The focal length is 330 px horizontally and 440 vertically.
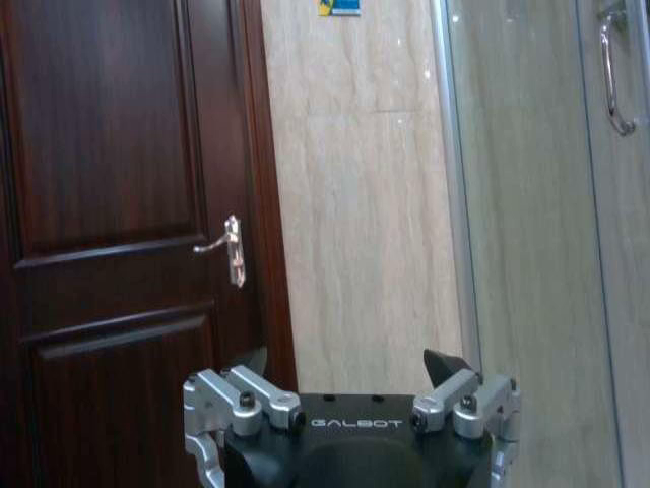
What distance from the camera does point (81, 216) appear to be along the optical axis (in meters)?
0.84

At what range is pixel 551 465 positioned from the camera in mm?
709

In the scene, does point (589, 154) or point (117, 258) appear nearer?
point (589, 154)

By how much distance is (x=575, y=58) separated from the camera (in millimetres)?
609

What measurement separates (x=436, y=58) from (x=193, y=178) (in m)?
0.73

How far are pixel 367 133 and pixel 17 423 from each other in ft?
3.36

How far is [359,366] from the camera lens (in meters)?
0.88

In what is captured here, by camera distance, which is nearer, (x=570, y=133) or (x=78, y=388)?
(x=570, y=133)

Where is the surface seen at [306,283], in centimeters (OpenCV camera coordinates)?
(-5.5, 7.0, 85.9)

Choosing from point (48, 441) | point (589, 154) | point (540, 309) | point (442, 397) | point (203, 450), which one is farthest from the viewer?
point (48, 441)

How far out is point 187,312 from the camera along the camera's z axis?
2.918 feet

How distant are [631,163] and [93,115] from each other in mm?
1160

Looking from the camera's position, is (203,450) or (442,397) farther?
(203,450)

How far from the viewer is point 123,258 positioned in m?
0.86

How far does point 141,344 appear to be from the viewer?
2.838 ft

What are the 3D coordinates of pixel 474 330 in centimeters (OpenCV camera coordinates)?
(40.3, 17.2, 90.0)

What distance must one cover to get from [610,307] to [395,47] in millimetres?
684

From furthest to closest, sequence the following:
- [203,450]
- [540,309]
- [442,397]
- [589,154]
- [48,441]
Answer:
[48,441] > [540,309] > [589,154] > [203,450] > [442,397]

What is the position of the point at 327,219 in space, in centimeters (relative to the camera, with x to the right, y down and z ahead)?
(0.0, -5.5, 87.5)

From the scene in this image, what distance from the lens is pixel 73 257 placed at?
834 millimetres

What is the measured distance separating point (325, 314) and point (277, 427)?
2.444 ft

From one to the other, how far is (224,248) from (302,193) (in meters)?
0.24

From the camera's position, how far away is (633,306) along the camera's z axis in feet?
1.82
